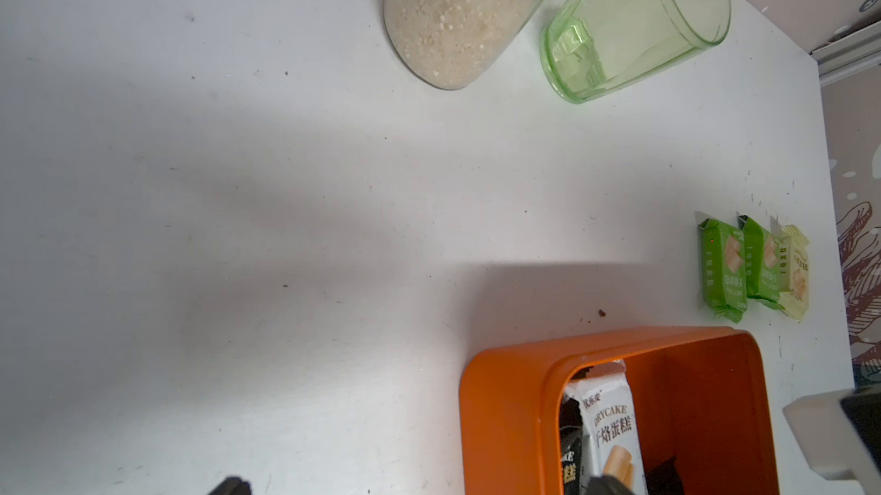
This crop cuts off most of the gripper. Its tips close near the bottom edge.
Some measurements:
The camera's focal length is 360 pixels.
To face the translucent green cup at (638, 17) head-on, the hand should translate 10.9 cm right and 11.8 cm up.
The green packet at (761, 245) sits 41.2 cm from the gripper's fingertips.
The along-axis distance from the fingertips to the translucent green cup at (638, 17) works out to 15.7 cm.
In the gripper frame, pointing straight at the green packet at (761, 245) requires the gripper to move down.
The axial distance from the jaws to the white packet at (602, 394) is 8.0 cm.
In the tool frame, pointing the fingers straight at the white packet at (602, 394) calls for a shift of 9.2 cm right and 4.3 cm down.
